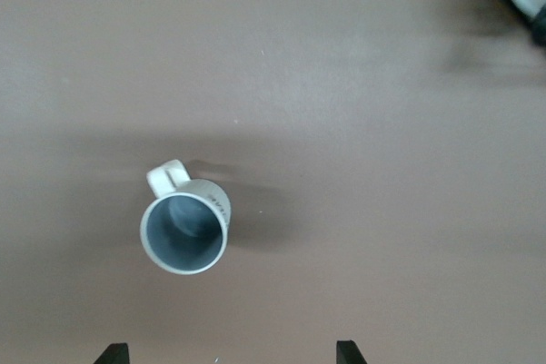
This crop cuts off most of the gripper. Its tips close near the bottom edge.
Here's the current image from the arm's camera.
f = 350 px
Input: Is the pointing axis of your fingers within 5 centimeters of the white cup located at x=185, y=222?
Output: No
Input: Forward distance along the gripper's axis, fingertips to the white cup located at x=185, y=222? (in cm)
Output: 27.3 centimeters in the pointing direction.
